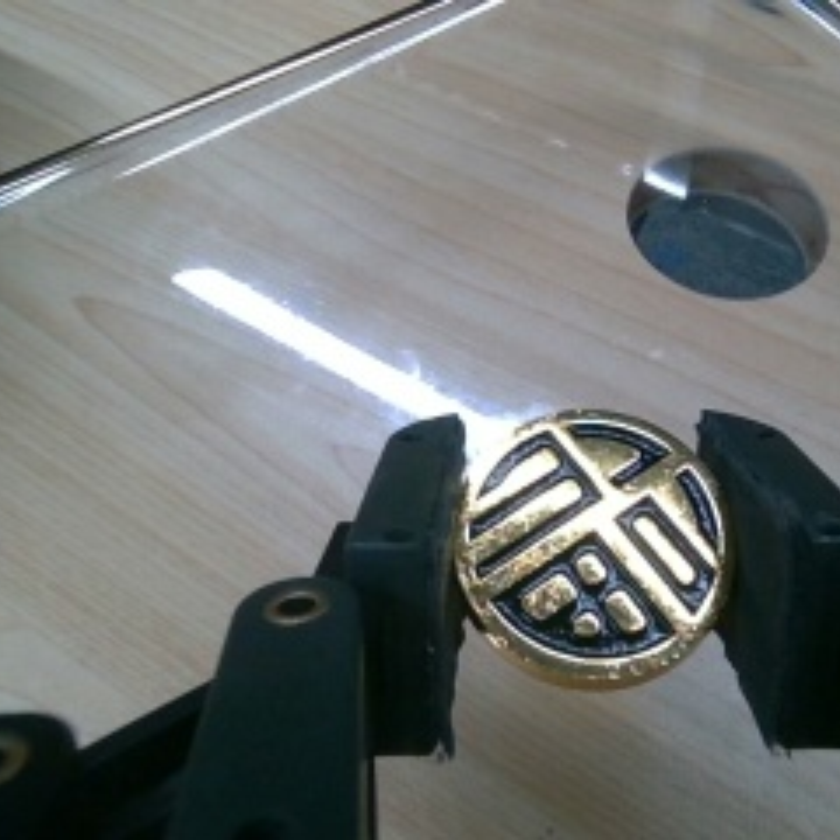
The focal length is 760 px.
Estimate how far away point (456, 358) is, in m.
0.17
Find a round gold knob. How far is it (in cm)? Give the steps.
Location: (593, 554)
Endpoints: (593, 411), (593, 687)
Span in the image = 687 - 411 = 276 px
Real span ≈ 3.1 cm
Depth = focal length * real span / span in the image = 760 * 3.1 / 276 = 8.5 cm
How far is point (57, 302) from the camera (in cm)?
18.0
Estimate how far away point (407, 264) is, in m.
0.18
